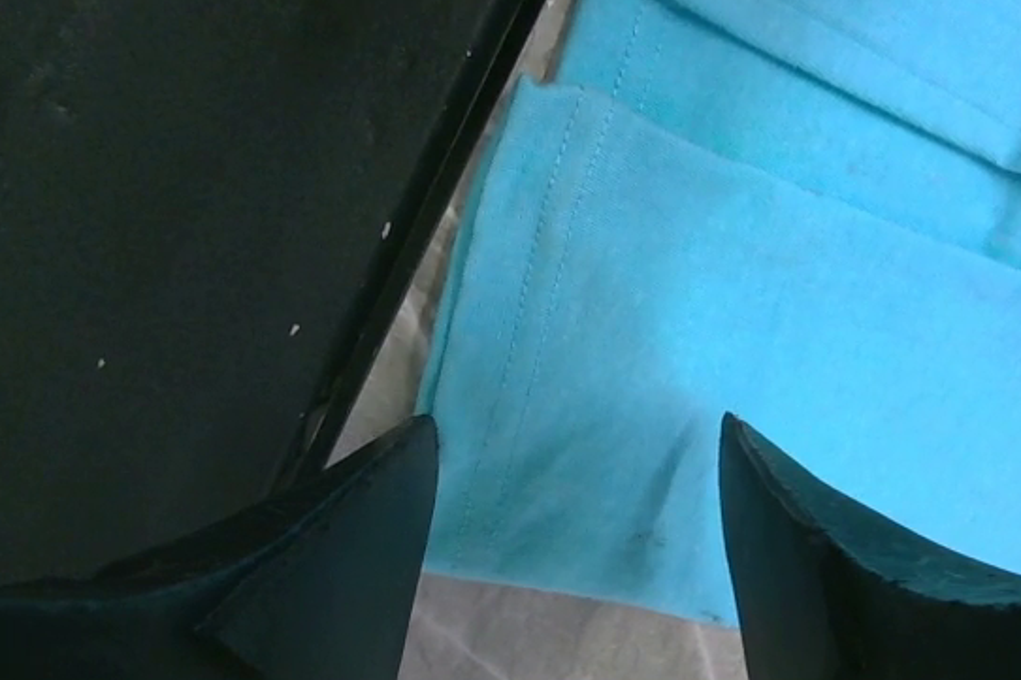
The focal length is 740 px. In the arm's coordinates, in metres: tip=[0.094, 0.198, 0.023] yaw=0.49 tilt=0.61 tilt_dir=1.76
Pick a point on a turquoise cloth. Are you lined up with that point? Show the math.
Turquoise cloth: at (780, 225)
Going straight down, the gripper lands at: (562, 406)
Offset right in the picture ~ 0.049 m
Offset up in the picture ~ 0.039 m
Picture right, in the arm's axes = (cos(yaw), sin(yaw)) = (cos(0.49), sin(0.49)) = (0.882, 0.471)
Picture up, in the arm's axes = (-sin(yaw), cos(yaw)) = (-0.471, 0.882)
Move = offset right * picture right + offset up * picture up = 0.049 * (0.882, 0.471) + 0.039 * (-0.471, 0.882) = (0.025, 0.057) m
Goal = tip + move = (0.094, 0.198) + (0.025, 0.057) = (0.119, 0.255) m
Length of the move = sqrt(0.025**2 + 0.057**2) = 0.062 m
Lined up (within 0.02 m)? 0.062 >= 0.02, so no
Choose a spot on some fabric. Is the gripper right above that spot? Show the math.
Fabric: at (647, 285)
Going straight down, the gripper lands at: (562, 406)
Offset right in the picture ~ 0.019 m
Offset up in the picture ~ 0.026 m
Picture right, in the arm's axes = (cos(yaw), sin(yaw)) = (cos(0.49), sin(0.49)) = (0.882, 0.471)
Picture up, in the arm's axes = (-sin(yaw), cos(yaw)) = (-0.471, 0.882)
Move = offset right * picture right + offset up * picture up = 0.019 * (0.882, 0.471) + 0.026 * (-0.471, 0.882) = (0.005, 0.032) m
Goal = tip + move = (0.094, 0.198) + (0.005, 0.032) = (0.099, 0.230) m
Length of the move = sqrt(0.005**2 + 0.032**2) = 0.032 m
Lined up (within 0.02 m)? 0.032 >= 0.02, so no
